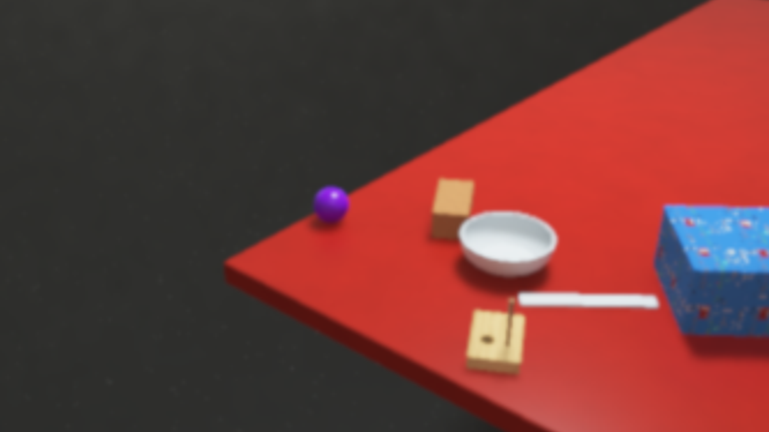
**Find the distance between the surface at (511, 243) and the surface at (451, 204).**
Around 9 cm.

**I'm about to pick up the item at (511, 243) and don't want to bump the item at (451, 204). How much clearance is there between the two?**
Around 1 cm.

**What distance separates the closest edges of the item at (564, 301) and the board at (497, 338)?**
Around 4 cm.

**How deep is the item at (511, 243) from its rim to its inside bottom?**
Around 3 cm.

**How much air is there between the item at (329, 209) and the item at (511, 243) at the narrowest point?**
Around 15 cm.

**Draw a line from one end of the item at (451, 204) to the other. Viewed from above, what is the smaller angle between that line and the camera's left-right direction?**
Around 81°.

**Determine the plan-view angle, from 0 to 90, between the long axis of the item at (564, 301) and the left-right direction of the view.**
Around 1°.

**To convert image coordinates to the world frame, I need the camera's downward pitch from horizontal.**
Around 29°.

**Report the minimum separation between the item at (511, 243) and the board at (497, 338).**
Around 7 cm.

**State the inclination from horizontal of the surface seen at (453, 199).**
Around 0°.

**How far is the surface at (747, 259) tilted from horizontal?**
Around 1°.

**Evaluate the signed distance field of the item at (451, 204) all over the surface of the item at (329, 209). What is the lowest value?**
Around 11 cm.

